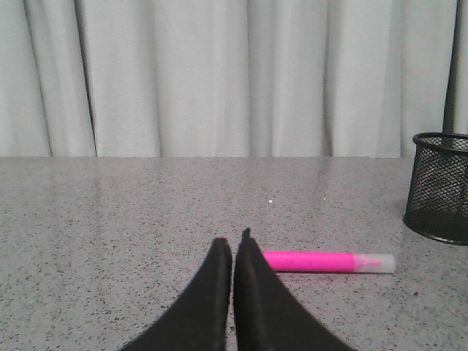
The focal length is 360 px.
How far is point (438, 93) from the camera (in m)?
0.683
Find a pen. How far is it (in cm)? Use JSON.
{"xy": [325, 262], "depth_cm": 30.4}
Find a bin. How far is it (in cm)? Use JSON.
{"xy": [440, 186], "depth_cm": 35.9}
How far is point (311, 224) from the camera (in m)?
0.395
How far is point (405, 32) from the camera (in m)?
0.648
